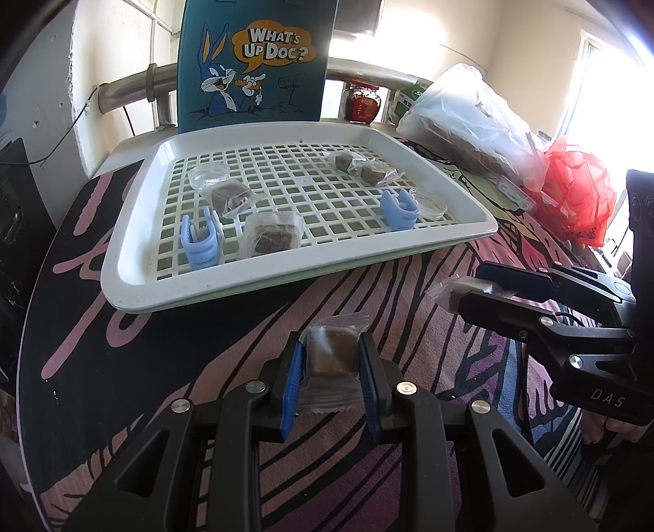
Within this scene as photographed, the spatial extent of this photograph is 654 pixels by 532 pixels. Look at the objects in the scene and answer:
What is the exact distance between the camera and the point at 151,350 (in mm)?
112

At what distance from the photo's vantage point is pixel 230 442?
0.05 meters

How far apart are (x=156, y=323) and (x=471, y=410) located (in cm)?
16.1

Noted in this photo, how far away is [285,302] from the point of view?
5.93 inches

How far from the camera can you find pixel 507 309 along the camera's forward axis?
0.324ft

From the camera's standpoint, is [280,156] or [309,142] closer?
[280,156]

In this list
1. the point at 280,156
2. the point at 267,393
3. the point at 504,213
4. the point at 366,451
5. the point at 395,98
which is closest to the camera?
the point at 267,393

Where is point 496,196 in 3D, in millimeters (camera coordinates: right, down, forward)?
(280, -131, 337)

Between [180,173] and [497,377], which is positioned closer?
[497,377]

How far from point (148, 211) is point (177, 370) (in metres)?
0.13

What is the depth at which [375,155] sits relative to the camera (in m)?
0.32

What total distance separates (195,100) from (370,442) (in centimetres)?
46.8

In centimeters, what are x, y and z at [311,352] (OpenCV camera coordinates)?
(-0.7, 3.4, 10.7)

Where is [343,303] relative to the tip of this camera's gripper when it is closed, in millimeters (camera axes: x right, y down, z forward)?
(10, -17, 27)

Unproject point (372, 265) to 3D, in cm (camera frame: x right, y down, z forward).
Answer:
(3.2, -0.6, 18.4)

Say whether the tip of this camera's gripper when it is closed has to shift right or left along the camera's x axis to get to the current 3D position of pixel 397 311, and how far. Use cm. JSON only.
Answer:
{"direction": "right", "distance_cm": 4.5}

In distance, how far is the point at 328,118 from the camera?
1.567 ft

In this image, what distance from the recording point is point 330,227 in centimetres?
18.6

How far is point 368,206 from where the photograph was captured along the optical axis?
0.706 ft

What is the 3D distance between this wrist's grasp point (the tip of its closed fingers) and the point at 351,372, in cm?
2.7

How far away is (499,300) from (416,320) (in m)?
0.06

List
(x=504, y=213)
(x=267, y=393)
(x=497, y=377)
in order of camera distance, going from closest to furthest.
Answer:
1. (x=267, y=393)
2. (x=497, y=377)
3. (x=504, y=213)

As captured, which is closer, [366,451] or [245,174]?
[366,451]

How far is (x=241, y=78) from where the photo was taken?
0.987ft

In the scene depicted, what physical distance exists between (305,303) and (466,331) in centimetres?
11.4

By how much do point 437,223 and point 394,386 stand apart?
18.3cm

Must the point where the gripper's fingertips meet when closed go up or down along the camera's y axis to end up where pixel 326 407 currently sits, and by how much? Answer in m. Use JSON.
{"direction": "down", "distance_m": 0.029}
